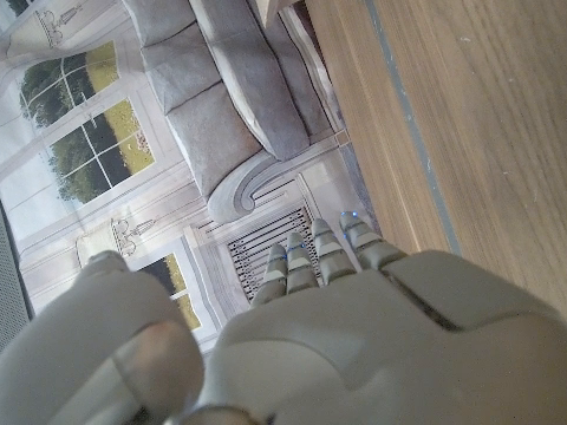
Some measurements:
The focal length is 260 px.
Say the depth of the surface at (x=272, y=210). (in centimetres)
56.3 centimetres
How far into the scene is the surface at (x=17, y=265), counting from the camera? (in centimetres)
112.4 centimetres
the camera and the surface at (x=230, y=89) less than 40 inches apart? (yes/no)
yes
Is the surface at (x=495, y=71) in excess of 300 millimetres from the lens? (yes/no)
no
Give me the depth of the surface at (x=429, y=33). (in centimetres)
22.7 centimetres
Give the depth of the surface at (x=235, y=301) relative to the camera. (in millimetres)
562 millimetres
